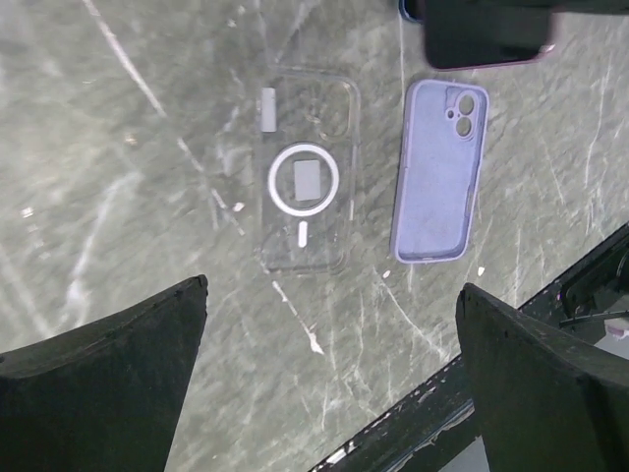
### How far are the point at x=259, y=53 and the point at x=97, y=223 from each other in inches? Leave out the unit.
6.1

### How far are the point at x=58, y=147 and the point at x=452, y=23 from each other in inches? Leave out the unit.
9.6

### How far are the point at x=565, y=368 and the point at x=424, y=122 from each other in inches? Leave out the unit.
11.6

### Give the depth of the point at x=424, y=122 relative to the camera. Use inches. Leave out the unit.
13.4

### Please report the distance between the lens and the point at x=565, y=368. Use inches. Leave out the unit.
2.9

